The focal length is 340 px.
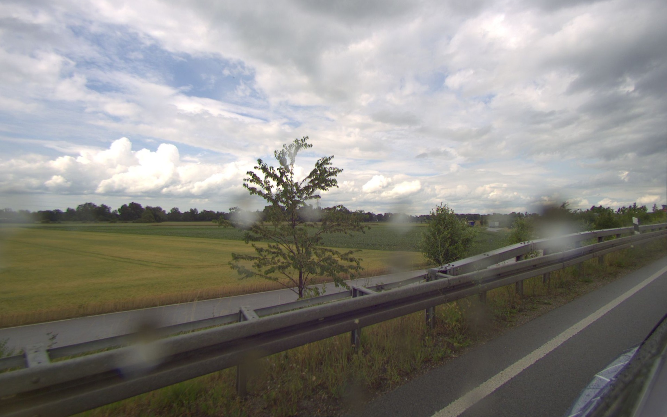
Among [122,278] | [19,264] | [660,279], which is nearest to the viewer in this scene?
[660,279]

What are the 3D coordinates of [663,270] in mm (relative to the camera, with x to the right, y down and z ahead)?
(8024, 1523, 8274)

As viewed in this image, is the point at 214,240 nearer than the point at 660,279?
No

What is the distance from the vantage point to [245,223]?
41.1 ft

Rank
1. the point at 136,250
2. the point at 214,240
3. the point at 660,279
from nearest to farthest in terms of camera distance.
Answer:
the point at 660,279 < the point at 136,250 < the point at 214,240

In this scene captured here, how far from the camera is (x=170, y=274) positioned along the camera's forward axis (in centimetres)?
2831

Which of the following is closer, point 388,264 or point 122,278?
point 122,278

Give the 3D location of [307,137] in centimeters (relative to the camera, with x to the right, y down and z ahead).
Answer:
(-75, -230, 1229)

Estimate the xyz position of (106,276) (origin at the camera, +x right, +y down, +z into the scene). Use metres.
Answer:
(-17.46, 5.42, 27.11)

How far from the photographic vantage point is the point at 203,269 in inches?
1243

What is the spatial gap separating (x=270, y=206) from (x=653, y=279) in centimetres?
1229

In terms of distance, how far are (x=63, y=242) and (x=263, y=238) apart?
69983 millimetres

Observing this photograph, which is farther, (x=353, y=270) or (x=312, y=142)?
(x=353, y=270)

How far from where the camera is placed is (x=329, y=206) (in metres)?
13.0

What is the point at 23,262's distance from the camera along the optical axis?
36138 millimetres

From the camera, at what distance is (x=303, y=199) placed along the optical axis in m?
13.9

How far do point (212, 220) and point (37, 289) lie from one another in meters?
17.4

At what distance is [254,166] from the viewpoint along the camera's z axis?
499 inches

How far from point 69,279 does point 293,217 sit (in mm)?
21975

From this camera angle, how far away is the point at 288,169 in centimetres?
1274

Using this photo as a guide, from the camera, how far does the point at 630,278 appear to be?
7.27 m

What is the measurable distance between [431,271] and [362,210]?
995 inches

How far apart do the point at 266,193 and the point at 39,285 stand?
20.5 meters
